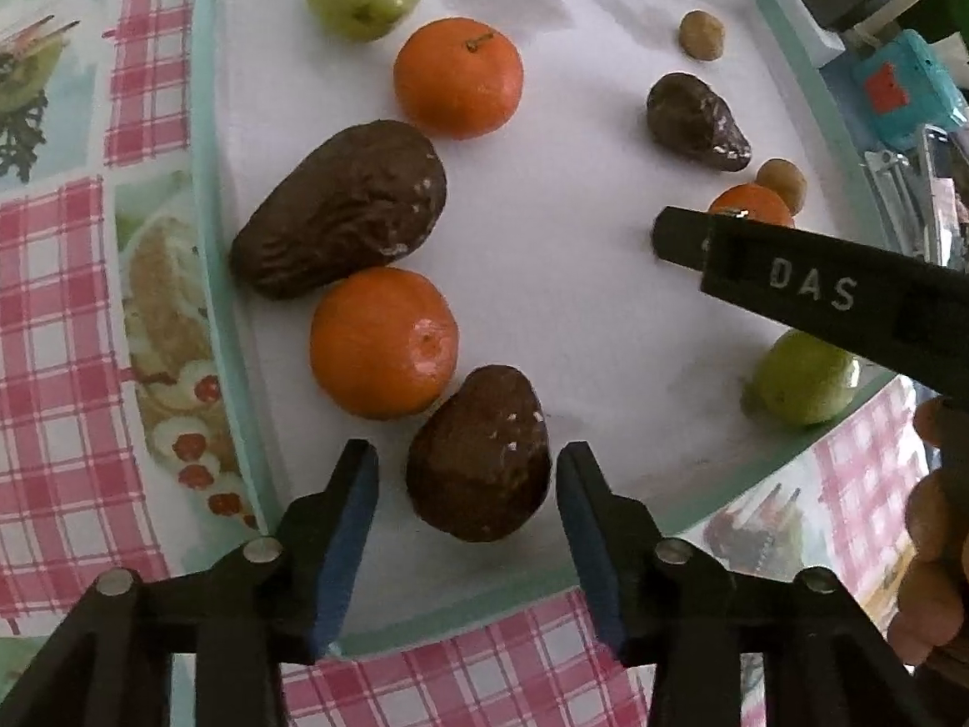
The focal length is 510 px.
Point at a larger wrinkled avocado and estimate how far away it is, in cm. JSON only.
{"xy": [342, 212], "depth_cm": 11.0}
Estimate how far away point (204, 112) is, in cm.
11.0
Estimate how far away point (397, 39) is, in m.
0.157
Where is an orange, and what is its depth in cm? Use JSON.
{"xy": [383, 341], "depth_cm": 10.7}
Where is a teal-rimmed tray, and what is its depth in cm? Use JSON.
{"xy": [208, 82], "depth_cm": 11.3}
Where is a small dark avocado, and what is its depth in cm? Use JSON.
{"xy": [479, 453], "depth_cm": 11.0}
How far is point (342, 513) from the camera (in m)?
0.087
